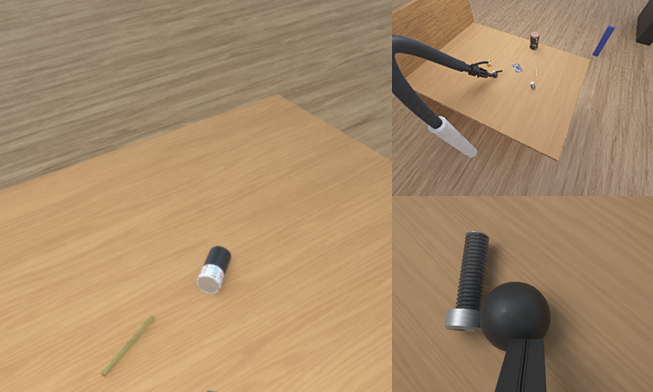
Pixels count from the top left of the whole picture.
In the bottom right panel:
For a straight-on approach to the ball, what lateral and vertical repositioning does the gripper need first?
Left: 0.6 centimeters; up: 1.8 centimeters
Relative to the hand, does the bolt at <469, 285> fall on the left or right?
Left
Camera distance of the ball?
12.1 centimeters
vertical distance from gripper axis to the bolt at <469, 285> (end-effector frame)?
Up: 1.5 centimeters
